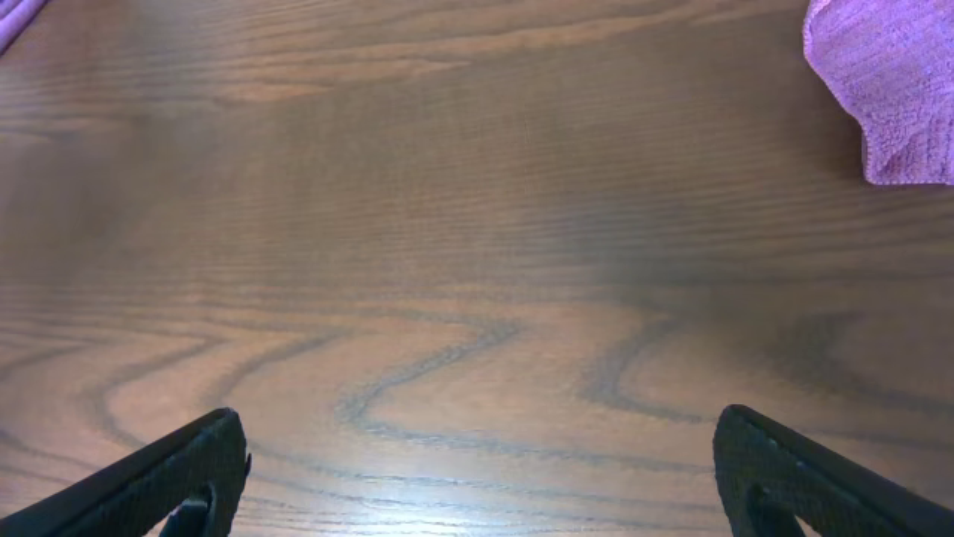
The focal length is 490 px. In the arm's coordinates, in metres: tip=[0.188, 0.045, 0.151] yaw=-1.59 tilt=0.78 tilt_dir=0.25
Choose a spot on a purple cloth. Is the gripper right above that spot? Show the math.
Purple cloth: pixel (880, 42)
Spot straight below the gripper: (556, 433)
Gap right in the image ~ 0.174 m
Gap up in the image ~ 0.189 m
Image right, in the arm's axes = (cos(yaw), sin(yaw)) = (cos(-1.59), sin(-1.59)) = (-0.019, -1.000)
Image up, in the arm's axes = (-sin(yaw), cos(yaw)) = (1.000, -0.019)
Move = gap right * image right + gap up * image up = 0.174 * (-0.019, -1.000) + 0.189 * (1.000, -0.019) = (0.186, -0.178) m
New position = tip + move = (0.188, 0.045) + (0.186, -0.178) = (0.374, -0.133) m
Length of the move = sqrt(0.186**2 + (-0.178)**2) = 0.257 m
Lined up (within 0.02 m)? 0.257 >= 0.02, so no
